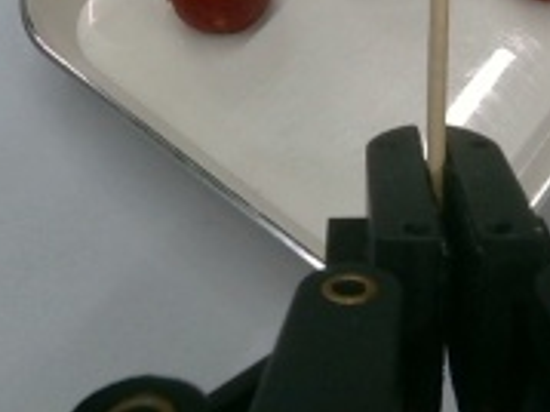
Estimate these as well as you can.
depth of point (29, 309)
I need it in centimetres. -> That's 17.0 cm.
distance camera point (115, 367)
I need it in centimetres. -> Its depth is about 16.1 cm.
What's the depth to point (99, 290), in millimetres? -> It's about 169 mm away.
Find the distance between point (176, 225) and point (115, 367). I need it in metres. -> I get 0.036 m.
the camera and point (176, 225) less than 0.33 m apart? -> Yes.
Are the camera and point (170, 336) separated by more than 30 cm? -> No.
